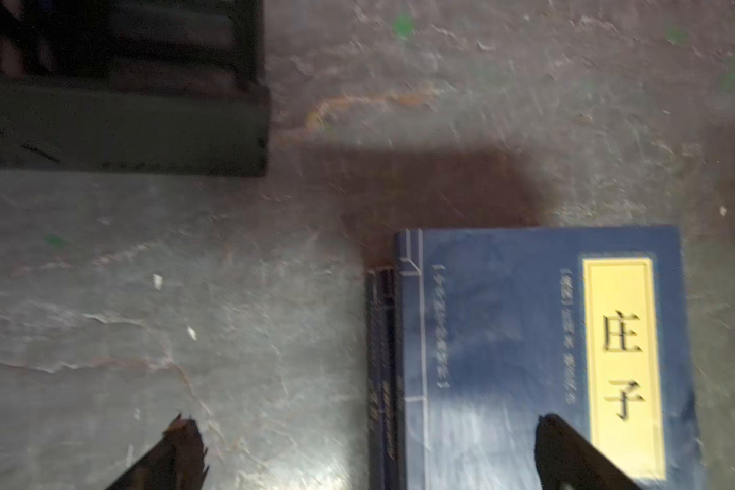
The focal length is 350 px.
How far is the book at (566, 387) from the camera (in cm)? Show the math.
True span ≈ 13.4 cm
Edge pixels: (397, 390), (693, 386)
Span in the image = √((693 - 397)² + (390 - 386)²) = 296 px
Depth = focal length · true span / span in the image = 350 · 13.4 / 296 = 15.8 cm
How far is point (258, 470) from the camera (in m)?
0.179
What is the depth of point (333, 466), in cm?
19.0
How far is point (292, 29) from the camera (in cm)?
19.6
